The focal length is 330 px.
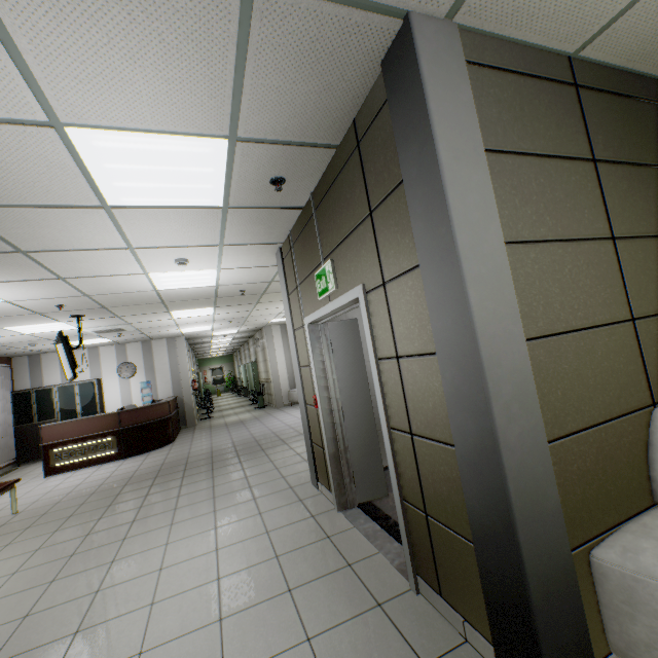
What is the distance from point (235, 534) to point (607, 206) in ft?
13.9

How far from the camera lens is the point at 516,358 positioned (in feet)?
5.08

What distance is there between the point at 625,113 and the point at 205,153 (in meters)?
2.92

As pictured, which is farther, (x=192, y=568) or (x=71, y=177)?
(x=192, y=568)

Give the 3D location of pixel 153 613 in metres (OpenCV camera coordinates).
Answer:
(-1.33, 2.15, 2.49)

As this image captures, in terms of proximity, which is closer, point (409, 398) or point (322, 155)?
point (409, 398)

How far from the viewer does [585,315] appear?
1.80 meters

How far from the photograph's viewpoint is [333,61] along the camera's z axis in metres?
1.82

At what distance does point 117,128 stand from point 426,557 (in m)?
3.37

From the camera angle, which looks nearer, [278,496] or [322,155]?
[322,155]

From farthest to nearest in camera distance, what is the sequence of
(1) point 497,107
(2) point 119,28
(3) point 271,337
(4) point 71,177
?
(3) point 271,337 > (4) point 71,177 > (1) point 497,107 > (2) point 119,28

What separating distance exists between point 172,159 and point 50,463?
28.5 ft

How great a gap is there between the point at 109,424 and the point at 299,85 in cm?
901

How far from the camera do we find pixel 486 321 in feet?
4.98

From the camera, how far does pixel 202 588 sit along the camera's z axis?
2682 mm

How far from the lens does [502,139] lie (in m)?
1.76

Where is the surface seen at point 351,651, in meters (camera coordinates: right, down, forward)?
(0.13, 1.86, 1.90)

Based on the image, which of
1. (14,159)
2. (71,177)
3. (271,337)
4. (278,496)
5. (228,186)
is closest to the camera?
(14,159)

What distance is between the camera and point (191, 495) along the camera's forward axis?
192 inches

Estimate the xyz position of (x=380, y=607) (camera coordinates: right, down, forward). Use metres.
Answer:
(0.34, 1.84, 2.18)

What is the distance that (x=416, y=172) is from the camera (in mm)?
1713

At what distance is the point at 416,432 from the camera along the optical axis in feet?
6.79

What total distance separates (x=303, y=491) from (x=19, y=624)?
8.95 feet
